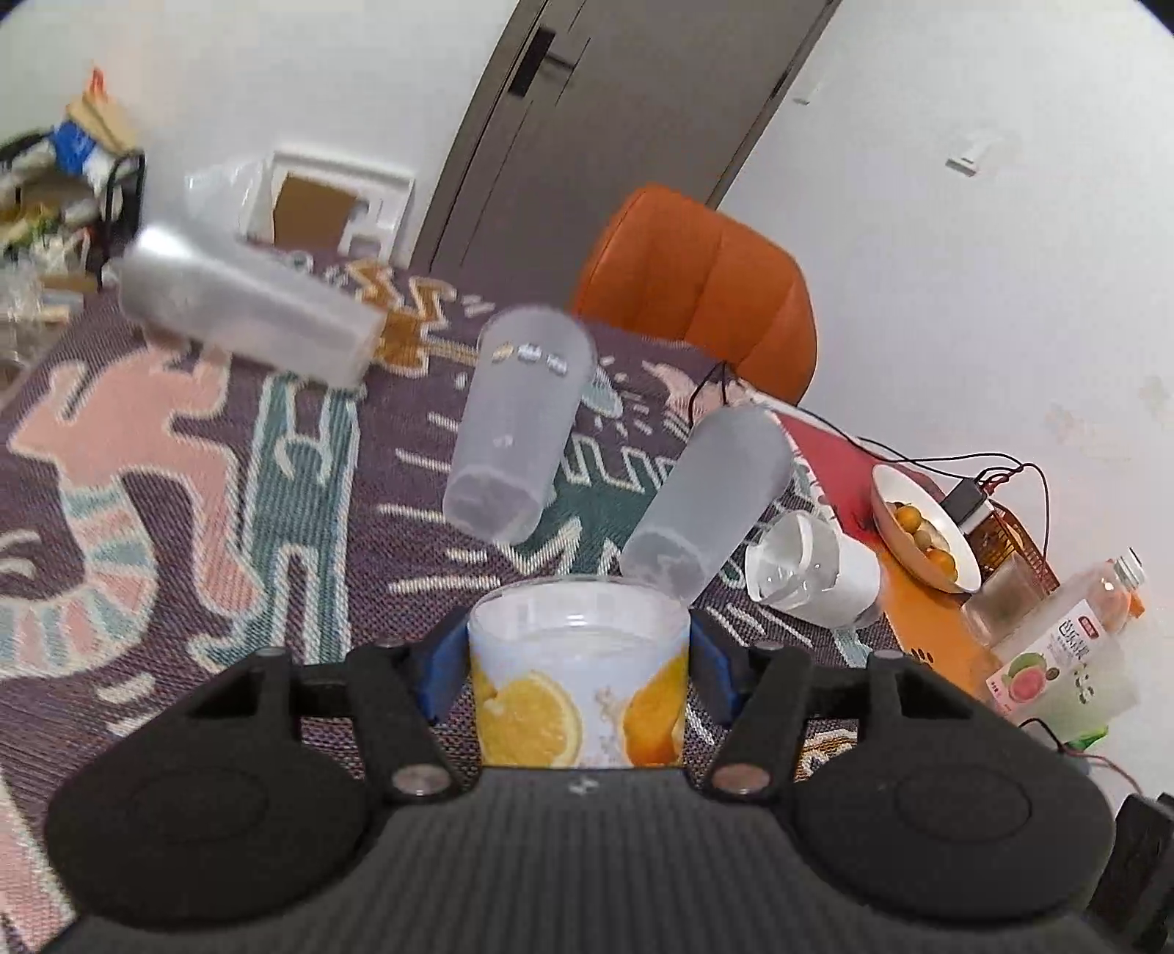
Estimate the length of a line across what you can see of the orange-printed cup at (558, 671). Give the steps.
Real span: about 5.0 cm
Endpoints: (472, 671), (687, 671)
Apparent span = 687 - 472 = 215 px
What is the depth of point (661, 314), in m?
0.830
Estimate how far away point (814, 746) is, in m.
0.281
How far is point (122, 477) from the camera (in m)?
0.206
